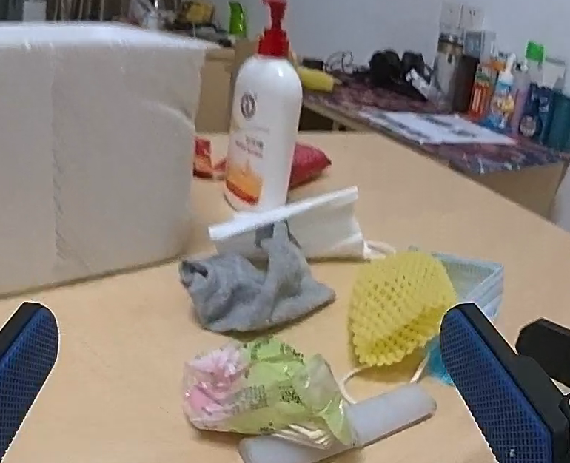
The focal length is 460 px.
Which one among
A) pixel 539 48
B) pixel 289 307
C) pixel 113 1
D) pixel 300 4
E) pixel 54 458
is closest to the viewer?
pixel 54 458

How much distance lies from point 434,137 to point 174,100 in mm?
679

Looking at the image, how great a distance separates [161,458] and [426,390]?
0.143 meters

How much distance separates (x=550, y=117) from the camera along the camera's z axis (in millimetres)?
1002

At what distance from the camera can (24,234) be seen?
242 millimetres

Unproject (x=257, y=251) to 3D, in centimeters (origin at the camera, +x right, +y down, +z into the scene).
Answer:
(-2.0, 1.5, 34.0)

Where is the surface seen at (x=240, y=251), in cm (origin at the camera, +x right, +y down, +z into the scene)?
(-3.3, 1.5, 33.7)

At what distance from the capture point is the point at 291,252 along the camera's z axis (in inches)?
11.88

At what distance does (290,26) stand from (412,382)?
2082 mm

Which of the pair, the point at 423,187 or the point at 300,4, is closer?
the point at 423,187

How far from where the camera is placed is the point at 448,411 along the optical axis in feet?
0.777

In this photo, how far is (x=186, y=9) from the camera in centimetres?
269.0

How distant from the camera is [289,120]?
373mm

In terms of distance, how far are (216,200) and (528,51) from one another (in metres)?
1.047

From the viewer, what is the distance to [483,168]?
2.352ft

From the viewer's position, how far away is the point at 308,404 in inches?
7.14

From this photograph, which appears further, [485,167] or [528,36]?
[528,36]
